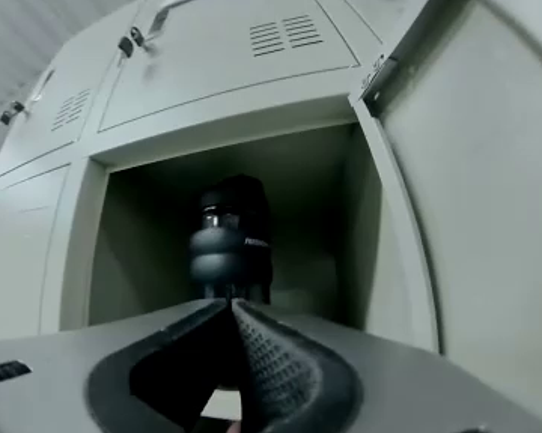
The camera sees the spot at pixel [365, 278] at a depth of 290 millimeters.
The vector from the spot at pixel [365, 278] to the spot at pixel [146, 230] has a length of 282 millimeters.
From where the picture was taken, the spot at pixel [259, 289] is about 203 millimeters away.
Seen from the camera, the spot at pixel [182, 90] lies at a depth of 184 millimeters.
